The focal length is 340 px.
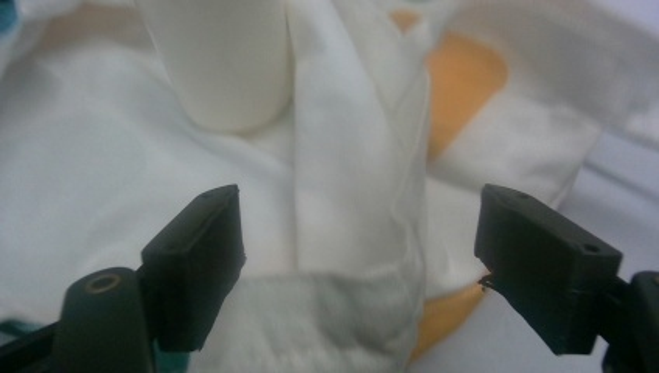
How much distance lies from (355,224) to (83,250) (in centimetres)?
13.1

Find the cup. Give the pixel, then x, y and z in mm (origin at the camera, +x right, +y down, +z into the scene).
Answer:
(221,62), at (-50, -58, 158)

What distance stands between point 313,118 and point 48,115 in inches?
6.95

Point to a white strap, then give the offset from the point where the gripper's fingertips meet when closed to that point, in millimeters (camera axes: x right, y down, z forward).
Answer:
(348, 179), offset (-1, -9, 28)

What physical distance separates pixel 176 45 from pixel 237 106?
0.04 metres

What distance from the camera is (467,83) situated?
19.6 centimetres

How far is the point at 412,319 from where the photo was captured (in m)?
0.10

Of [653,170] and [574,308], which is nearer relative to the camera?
[574,308]

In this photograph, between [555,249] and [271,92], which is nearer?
[555,249]

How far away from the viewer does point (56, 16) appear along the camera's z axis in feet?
0.81

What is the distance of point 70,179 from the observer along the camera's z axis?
183mm

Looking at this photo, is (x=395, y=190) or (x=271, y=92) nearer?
(x=395, y=190)

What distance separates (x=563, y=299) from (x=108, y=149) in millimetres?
219

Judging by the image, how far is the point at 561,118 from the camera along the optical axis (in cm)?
17.2

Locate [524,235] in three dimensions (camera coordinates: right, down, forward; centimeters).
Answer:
(4.5, 1.1, 7.8)

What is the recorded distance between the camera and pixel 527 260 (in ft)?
0.25

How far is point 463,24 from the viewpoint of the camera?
216 mm

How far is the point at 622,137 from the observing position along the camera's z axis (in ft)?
0.62

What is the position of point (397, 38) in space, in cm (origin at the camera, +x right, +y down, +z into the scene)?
(3.4, -7.4, 16.8)
